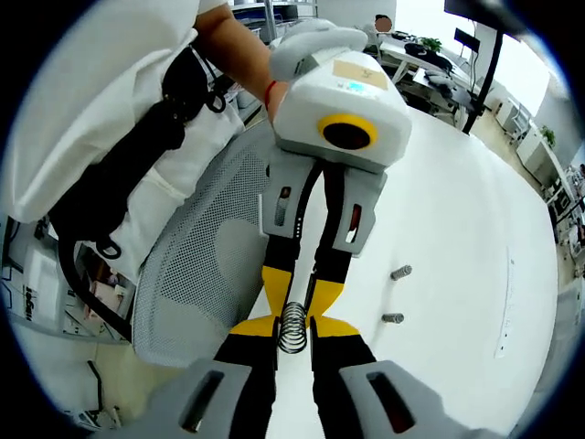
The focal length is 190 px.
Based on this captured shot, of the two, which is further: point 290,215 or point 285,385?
point 285,385

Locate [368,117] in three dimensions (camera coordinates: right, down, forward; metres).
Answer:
(0.031, -0.046, 0.068)

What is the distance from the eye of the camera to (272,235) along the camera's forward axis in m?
0.131

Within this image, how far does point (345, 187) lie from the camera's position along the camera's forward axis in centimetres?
12.8

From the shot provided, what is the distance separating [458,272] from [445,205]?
0.512ft

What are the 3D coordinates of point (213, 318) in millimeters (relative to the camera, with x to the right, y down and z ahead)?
(-133, 148, 266)

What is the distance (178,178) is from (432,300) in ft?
1.402

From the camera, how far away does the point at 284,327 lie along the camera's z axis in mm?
108

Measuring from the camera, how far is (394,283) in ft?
0.958

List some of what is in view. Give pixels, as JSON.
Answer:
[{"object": "grey mesh chair", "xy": [206, 266]}]

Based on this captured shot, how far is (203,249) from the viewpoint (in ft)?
0.875

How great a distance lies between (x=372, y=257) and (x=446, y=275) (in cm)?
16.8

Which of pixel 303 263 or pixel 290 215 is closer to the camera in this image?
pixel 290 215

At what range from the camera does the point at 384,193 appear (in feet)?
1.210

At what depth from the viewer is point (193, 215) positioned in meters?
0.249

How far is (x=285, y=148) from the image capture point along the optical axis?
12.3 cm

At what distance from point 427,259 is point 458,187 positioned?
9.63 inches

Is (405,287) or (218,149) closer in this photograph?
(218,149)
